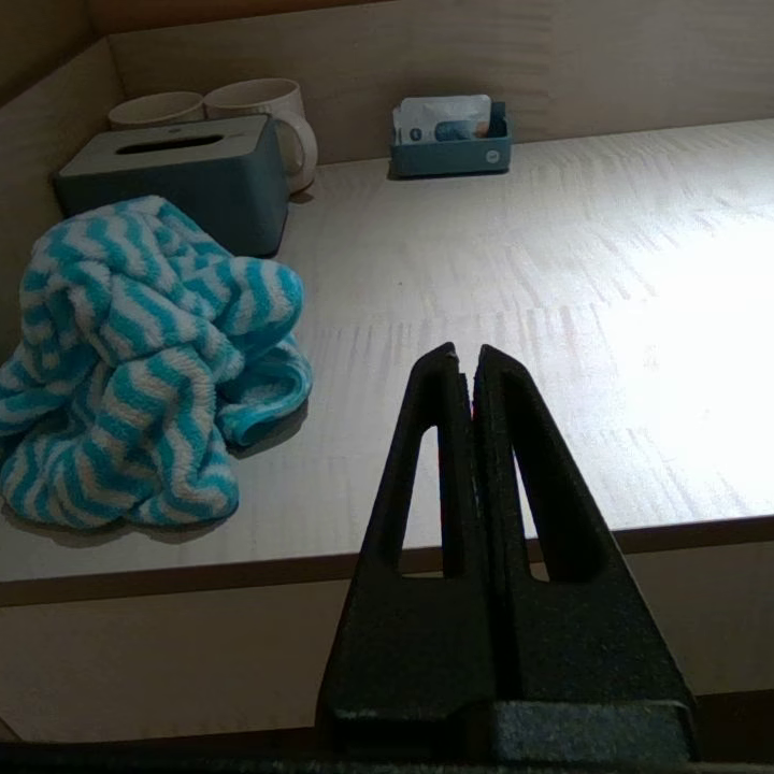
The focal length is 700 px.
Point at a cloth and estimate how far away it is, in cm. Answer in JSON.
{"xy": [156, 369], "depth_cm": 34.0}
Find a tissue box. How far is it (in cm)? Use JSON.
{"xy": [209, 162], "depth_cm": 52.0}
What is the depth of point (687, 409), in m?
0.392
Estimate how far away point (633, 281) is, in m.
0.502
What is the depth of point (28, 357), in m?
0.356
